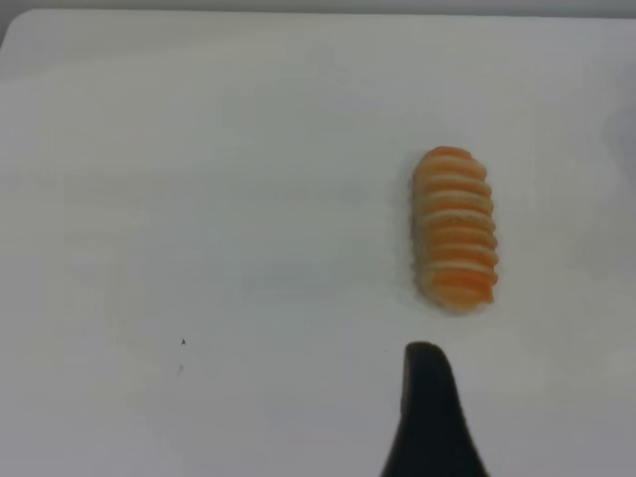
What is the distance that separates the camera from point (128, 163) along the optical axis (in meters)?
0.539

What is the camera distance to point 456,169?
0.508 metres

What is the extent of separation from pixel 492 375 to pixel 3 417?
35.5cm

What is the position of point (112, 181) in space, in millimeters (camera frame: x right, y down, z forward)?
(-183, -56, 530)

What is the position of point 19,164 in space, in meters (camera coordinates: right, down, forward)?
(-0.265, -0.071, 0.534)

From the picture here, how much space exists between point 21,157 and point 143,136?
0.105 meters

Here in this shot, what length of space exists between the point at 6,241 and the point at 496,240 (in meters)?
0.395

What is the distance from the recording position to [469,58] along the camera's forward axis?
0.619 m

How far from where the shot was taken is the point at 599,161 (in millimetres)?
564

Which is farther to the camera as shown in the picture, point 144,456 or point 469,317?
point 469,317

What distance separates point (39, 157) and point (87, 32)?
0.154 meters

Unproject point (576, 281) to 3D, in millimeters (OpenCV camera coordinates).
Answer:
(207, 30, 504)

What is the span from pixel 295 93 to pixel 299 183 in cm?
10.3

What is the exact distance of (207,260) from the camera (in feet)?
1.633

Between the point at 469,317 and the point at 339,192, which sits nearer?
the point at 469,317

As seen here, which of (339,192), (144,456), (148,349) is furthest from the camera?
(339,192)

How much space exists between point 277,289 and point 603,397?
0.260 meters

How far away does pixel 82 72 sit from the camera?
0.586 meters

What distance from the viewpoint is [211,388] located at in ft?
1.474

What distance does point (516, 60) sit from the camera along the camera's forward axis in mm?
620

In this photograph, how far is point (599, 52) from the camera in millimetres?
630

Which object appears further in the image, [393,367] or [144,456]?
[393,367]

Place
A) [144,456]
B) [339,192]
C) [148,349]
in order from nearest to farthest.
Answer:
[144,456]
[148,349]
[339,192]
